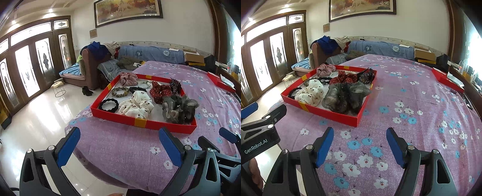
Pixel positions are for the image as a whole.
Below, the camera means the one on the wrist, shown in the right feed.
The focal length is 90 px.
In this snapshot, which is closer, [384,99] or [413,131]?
[413,131]

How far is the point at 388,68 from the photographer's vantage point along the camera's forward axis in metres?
0.467

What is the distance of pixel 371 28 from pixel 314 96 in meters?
2.206

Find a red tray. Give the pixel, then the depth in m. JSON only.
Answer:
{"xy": [331, 114], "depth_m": 0.180}

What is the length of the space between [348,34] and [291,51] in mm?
2201

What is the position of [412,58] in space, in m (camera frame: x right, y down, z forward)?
(0.930, -0.797, 1.300)

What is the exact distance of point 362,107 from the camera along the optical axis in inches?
7.34

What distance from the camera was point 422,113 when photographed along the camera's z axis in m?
0.211

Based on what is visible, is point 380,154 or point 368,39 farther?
point 368,39

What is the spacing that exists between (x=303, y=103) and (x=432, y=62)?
158.2 cm

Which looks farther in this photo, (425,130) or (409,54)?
(409,54)

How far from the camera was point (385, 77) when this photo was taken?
1.215 ft

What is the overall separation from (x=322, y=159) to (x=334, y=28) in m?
3.004

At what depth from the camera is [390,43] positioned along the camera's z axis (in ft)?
4.815

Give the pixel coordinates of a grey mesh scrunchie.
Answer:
[344, 96]

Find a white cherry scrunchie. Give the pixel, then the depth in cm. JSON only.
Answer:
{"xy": [311, 93], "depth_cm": 20.8}

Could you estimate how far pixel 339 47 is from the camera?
1789 millimetres

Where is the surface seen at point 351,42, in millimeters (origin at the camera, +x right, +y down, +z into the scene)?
(-212, -1468, 1844)

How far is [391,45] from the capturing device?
4.739 ft

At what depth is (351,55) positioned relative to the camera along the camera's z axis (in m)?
1.739
